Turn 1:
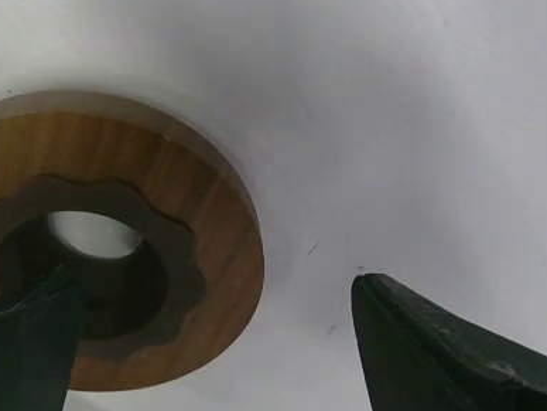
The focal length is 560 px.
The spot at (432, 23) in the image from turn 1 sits 14.1 centimeters from the camera.
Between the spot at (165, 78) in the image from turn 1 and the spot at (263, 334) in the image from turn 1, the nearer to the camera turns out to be the spot at (165, 78) in the image from turn 1.
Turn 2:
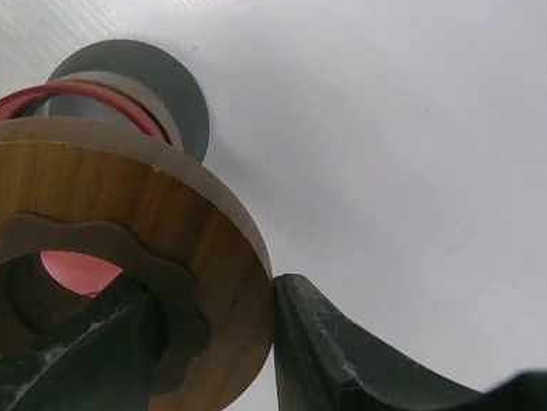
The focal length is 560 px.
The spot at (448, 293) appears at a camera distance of 34.8 centimeters.
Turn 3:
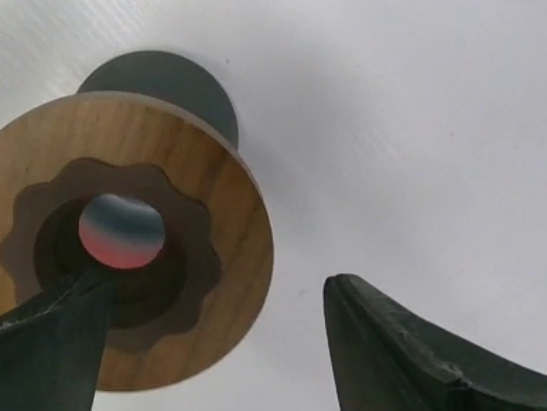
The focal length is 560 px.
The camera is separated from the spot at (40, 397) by 9.0 centimeters.
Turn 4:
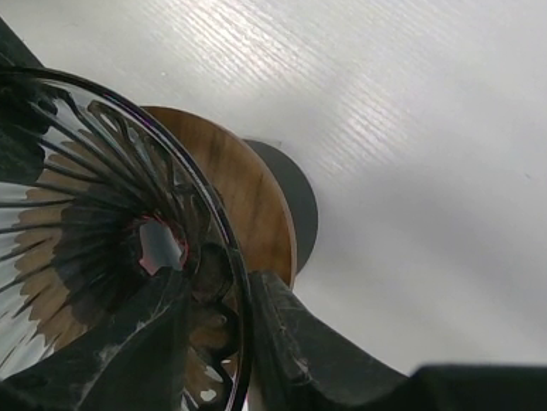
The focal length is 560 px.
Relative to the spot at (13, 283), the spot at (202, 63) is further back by 15.5 centimeters.
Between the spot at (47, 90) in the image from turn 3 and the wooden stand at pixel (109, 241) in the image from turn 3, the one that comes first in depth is the wooden stand at pixel (109, 241) in the image from turn 3.
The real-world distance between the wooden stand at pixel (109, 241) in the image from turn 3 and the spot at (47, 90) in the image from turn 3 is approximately 13.6 centimeters.
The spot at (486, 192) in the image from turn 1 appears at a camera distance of 17.4 centimeters.
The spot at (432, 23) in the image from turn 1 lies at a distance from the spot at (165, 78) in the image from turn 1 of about 6.9 centimeters.
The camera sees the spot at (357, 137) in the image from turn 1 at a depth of 15.8 centimeters.
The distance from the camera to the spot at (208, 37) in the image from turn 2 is 28.6 centimeters.
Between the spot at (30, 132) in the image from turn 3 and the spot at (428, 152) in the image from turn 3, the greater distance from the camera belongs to the spot at (428, 152) in the image from turn 3.
